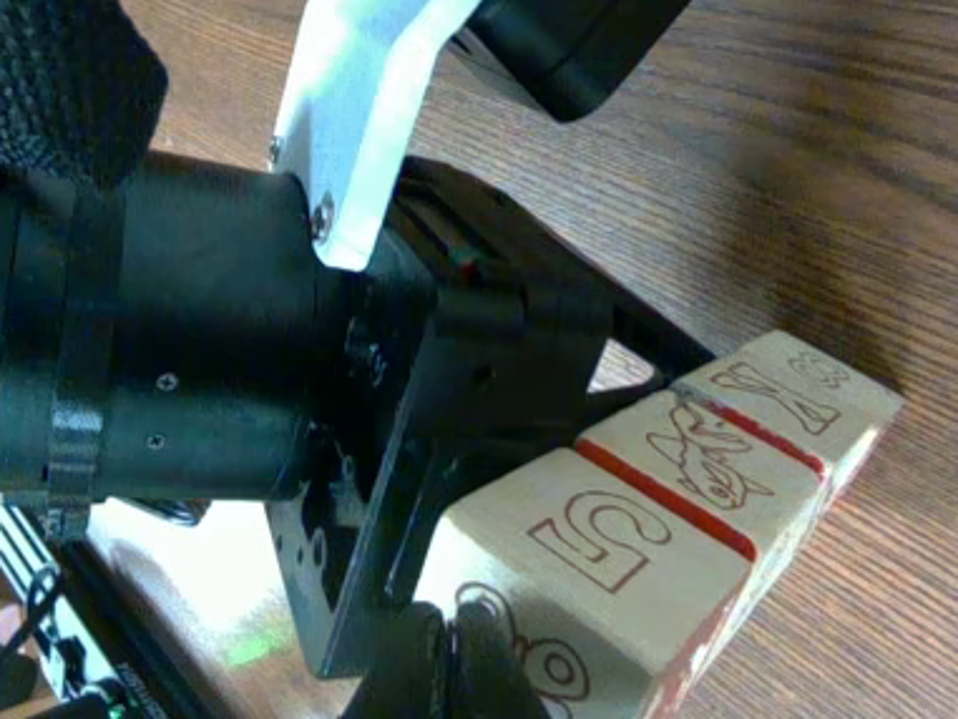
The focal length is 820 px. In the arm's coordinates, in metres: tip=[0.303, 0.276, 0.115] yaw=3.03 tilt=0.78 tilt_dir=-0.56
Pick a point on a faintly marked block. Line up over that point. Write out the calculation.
Faintly marked block: pixel (793, 395)
Where the gripper would land: (816, 449)
Offset right in the picture: about 0.007 m, ignoring height (the point only appears left of the landing spot because of the viewpoint)
Offset up in the picture: about 0.019 m
Picture right, in the arm's axes = (cos(yaw), sin(yaw)) = (cos(3.03), sin(3.03)) = (-0.994, 0.111)
Picture up, in the arm's axes = (-sin(yaw), cos(yaw)) = (-0.111, -0.994)
Move = offset right * picture right + offset up * picture up = 0.007 * (-0.994, 0.111) + 0.019 * (-0.111, -0.994) = (-0.009, -0.018) m
New position = tip + move = (0.303, 0.276) + (-0.009, -0.018) = (0.294, 0.258) m
Length of the move = sqrt((-0.009)^2 + (-0.018)^2) = 0.02012 m
Already lined up (within 0.02 m)? 0.02012 >= 0.02, so no
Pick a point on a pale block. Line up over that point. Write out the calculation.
Pale block: pixel (609, 584)
Where the gripper would land: (816, 449)
Offset right in the picture: about 0.015 m, ignoring height (the point only appears left of the landing spot because of the viewpoint)
Offset up in the picture: about 0.008 m, ignoring height (the point only appears below the landing spot because of the viewpoint)
Picture right, in the arm's axes = (cos(yaw), sin(yaw)) = (cos(3.03), sin(3.03)) = (-0.994, 0.111)
Picture up, in the arm's axes = (-sin(yaw), cos(yaw)) = (-0.111, -0.994)
Move = offset right * picture right + offset up * picture up = 0.015 * (-0.994, 0.111) + 0.008 * (-0.111, -0.994) = (-0.016, -0.006) m
New position = tip + move = (0.303, 0.276) + (-0.016, -0.006) = (0.287, 0.270) m
Length of the move = sqrt((-0.016)^2 + (-0.006)^2) = 0.017 m
Already lined up (within 0.02 m)? 0.017 < 0.02, so yes
